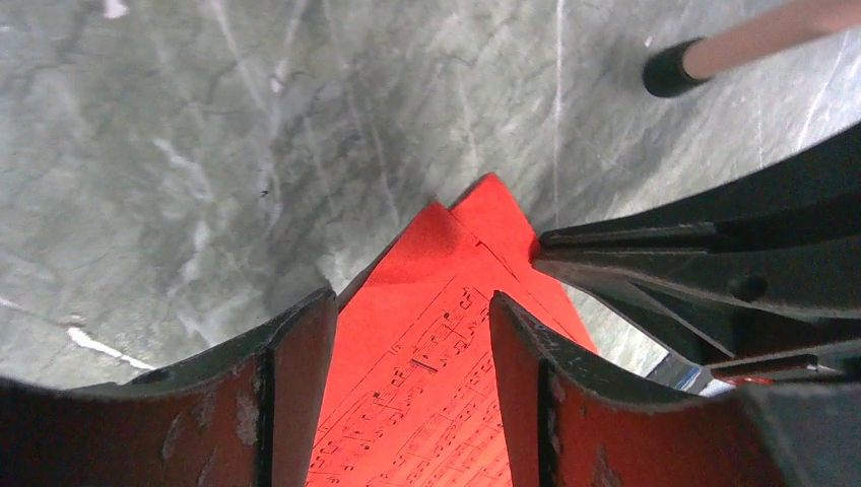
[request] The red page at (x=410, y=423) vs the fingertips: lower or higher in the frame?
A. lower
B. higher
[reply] A
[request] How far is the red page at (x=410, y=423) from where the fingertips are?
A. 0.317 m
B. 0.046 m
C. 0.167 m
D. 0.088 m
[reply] D
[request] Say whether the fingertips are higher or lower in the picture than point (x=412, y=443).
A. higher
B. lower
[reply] A
